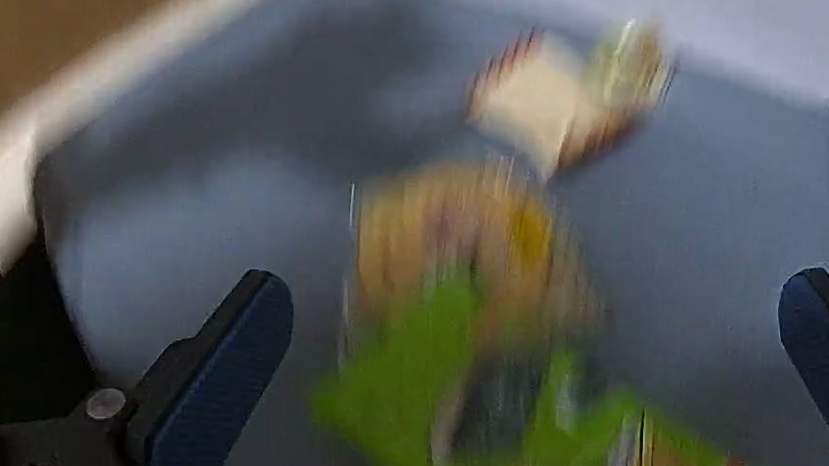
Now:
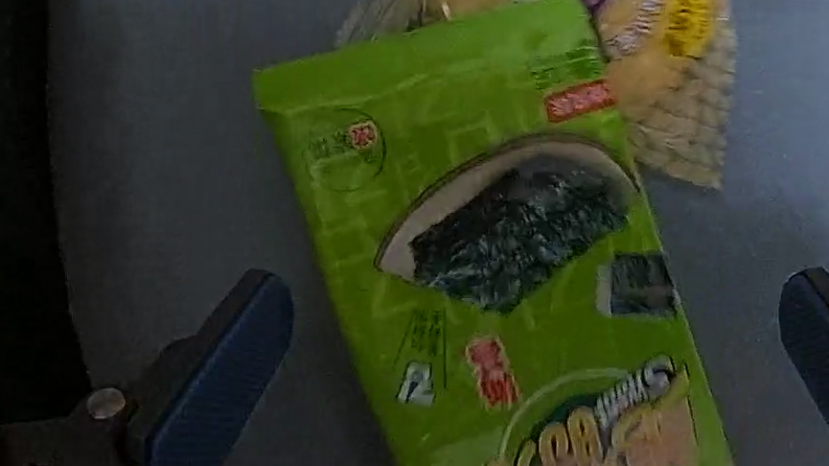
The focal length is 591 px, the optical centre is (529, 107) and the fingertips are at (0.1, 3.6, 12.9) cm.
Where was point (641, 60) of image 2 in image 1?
[516, 278]
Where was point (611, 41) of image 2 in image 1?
[493, 277]
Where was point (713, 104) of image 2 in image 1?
[576, 275]
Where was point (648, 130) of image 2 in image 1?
[545, 316]
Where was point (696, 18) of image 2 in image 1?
[535, 232]
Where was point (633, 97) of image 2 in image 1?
[524, 301]
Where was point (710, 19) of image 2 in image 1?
[545, 227]
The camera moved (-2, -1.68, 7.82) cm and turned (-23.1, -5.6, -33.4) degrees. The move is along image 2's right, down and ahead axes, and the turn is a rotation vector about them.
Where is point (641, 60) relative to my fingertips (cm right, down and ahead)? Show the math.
In image 1: (516, 278)
Lens distortion: small
With the camera's turn undone = (516, 278) rotated by (23.1, 5.6, 33.4) degrees = (549, 30)
Shift in x = 549 − 641 = -92 px
Pixels from centre = 549 − 529 = 20 px
Depth = (focal length × move right − pixels from centre × move ahead) / shift = (591 × (-2) − 20 × 7.82) / (-92) = (-1182 − 156.4) / (-92) = -1338.4 / (-92) = 14.5 cm
Right of the camera = (x − centre x) × depth / focal length = (641 − 529) × 14.5 / 591 = 2.7 cm
Down from the camera = (y − centre y) × depth / focal length = (60 − 107) × 14.5 / 591 = -1.2 cm
From the fingertips = (right, down, depth) − fingertips = (2.7, -1.2, 14.5) − (0.1, 3.6, 12.9) = (2.6, -4.8, 1.6) cm
Between the fingers? no
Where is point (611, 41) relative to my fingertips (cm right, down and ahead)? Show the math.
In image 1: (493, 277)
Lens distortion: too large to triangulate
Depth by eye ≈ 14.3 cm
Right of the camera = (x − centre x) × depth / focal length = (611 − 529) × 14.3 / 591 = 2.0 cm
Down from the camera = (y − centre y) × depth / focal length = (41 − 107) × 14.3 / 591 = -1.6 cm
From the fingertips = (right, down, depth) − fingertips = (2.0, -1.6, 14.3) − (0.1, 3.6, 12.9) = (1.9, -5.2, 1.4) cm
Between the fingers? no
